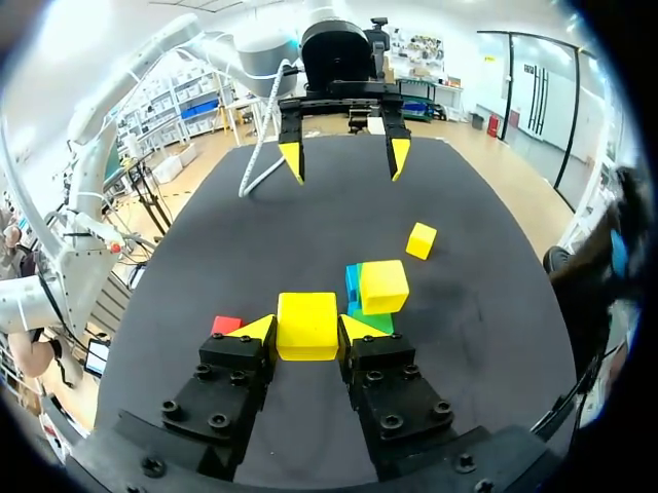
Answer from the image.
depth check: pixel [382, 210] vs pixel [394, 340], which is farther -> pixel [382, 210]
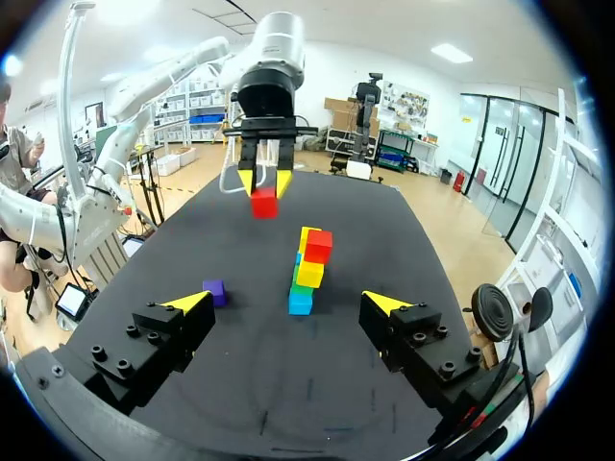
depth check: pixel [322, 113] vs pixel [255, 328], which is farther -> pixel [322, 113]
